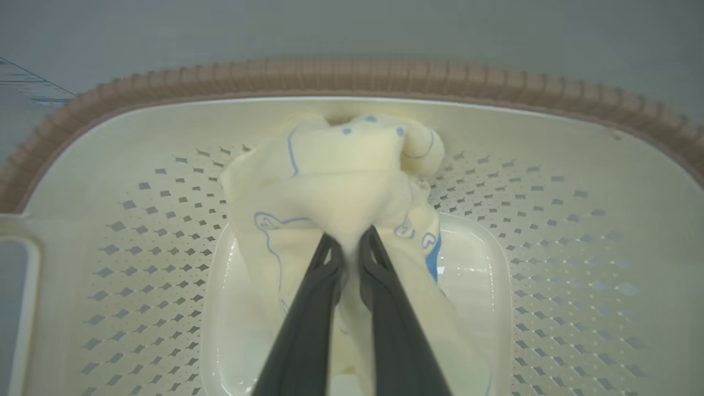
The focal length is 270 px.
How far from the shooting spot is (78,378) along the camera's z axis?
14.2 centimetres

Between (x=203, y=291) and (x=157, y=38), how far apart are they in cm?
17.4

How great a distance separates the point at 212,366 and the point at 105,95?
195 millimetres

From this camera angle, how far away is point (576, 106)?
9.2cm

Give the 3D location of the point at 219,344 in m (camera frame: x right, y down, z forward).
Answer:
(-0.100, 0.115, 0.201)

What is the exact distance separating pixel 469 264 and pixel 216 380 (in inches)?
8.14

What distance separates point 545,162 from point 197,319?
245 mm

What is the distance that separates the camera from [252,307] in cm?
19.7

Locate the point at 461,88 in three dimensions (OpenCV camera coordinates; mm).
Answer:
(40, -38, 98)

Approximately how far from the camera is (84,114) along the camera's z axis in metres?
0.111

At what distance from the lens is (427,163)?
119 mm

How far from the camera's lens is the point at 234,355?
0.198 meters

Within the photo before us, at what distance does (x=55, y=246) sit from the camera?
134mm

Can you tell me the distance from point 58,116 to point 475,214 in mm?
223

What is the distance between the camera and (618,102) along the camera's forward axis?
0.085 meters

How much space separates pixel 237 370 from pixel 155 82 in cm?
19.8

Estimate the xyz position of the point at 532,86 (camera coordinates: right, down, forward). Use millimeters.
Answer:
(63, -37, 92)

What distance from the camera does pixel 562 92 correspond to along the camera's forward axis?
0.090 metres
